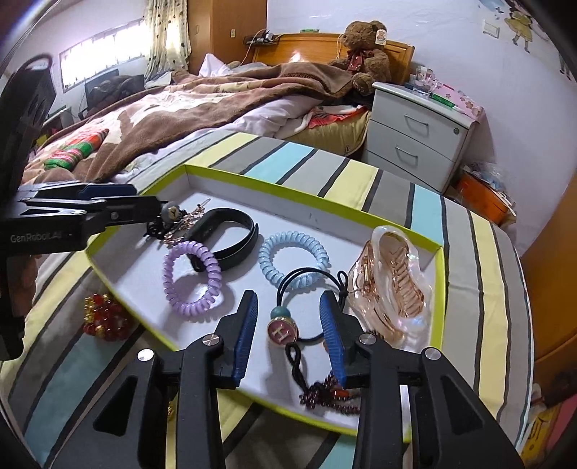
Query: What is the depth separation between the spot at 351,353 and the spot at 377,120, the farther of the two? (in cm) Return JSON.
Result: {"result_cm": 67.2}
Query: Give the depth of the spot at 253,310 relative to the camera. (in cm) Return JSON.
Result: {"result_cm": 10.9}
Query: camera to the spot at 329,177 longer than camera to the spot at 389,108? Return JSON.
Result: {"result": false}
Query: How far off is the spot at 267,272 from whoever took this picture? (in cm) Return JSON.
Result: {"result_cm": 16.7}
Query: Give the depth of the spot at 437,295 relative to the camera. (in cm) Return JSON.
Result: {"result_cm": 13.3}
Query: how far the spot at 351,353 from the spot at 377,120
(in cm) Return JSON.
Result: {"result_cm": 92.1}
